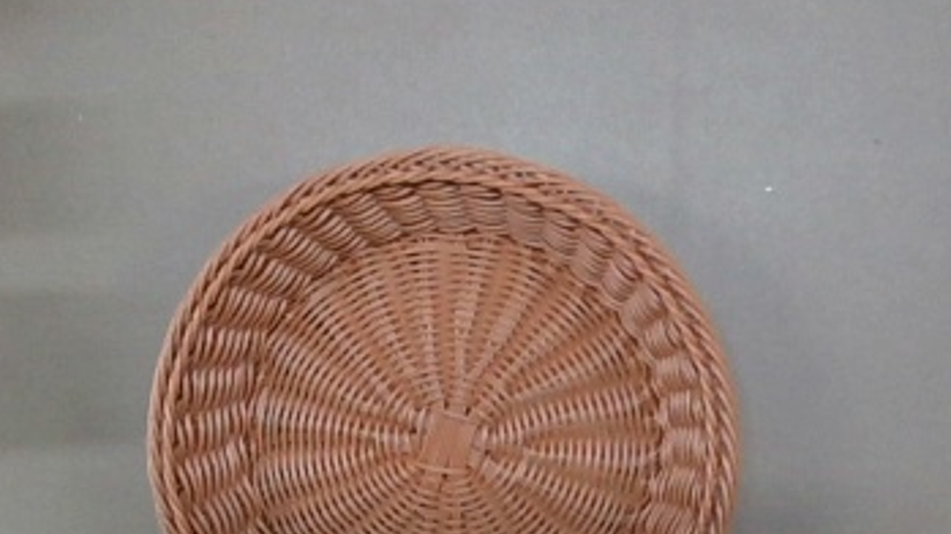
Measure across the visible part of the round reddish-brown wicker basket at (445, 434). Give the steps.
Real span ~ 29.0 cm
Opposite edges: (151, 440), (737, 440)
Span in the image = 737 - 151 = 586 px
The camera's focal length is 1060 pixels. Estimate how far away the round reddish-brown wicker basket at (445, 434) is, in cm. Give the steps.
Depth = focal length * real span / span in the image = 1060 * 29.0 / 586 = 52.5 cm
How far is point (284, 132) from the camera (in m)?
0.559
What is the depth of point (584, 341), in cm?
55.9
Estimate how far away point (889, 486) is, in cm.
58.0
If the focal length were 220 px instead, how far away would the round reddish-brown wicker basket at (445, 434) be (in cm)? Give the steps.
Depth = focal length * real span / span in the image = 220 * 29.0 / 586 = 10.9 cm
